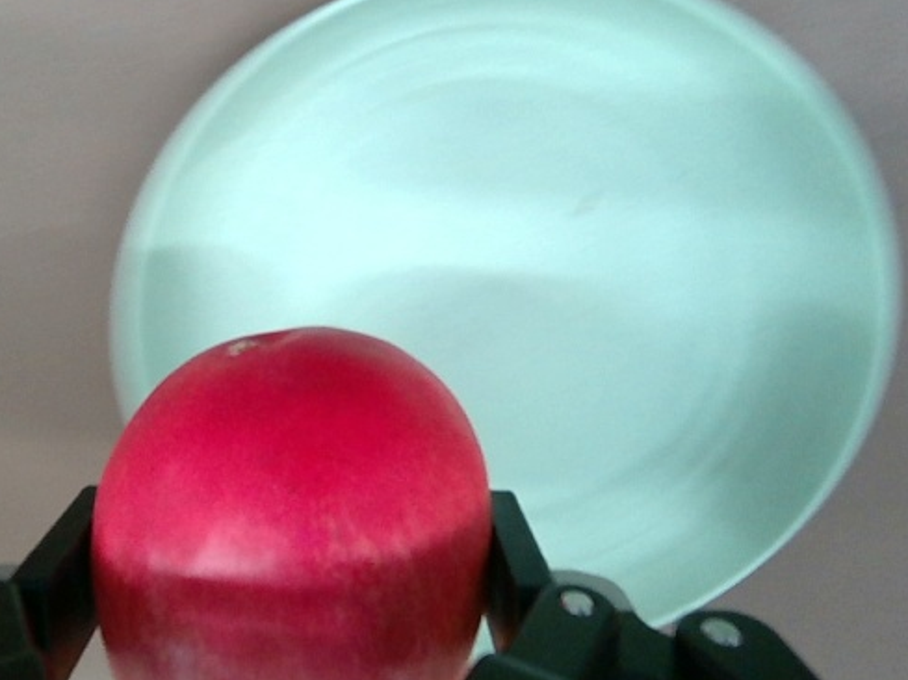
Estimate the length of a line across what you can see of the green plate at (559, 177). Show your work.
Physical span ≈ 22.1 cm
Opposite edges: (189, 115), (881, 388)
Span in pixels = √((881 − 189)² + (388 − 115)²) = 744 px
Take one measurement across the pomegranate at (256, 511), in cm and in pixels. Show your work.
Physical span ≈ 6.8 cm
Opposite edges: (95, 511), (489, 511)
Span in pixels = 489 − 95 = 394 px
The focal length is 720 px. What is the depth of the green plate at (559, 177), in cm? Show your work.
Distance from the camera = focal length × physical span ÷ span in pixels = 720 × 22.1 ÷ 744 = 21.4 cm
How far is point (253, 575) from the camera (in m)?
0.10
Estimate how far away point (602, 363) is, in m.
0.24
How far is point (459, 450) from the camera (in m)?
0.12
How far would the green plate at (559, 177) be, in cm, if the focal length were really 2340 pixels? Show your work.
Distance from the camera = focal length × physical span ÷ span in pixels = 2340 × 22.1 ÷ 744 = 69.5 cm
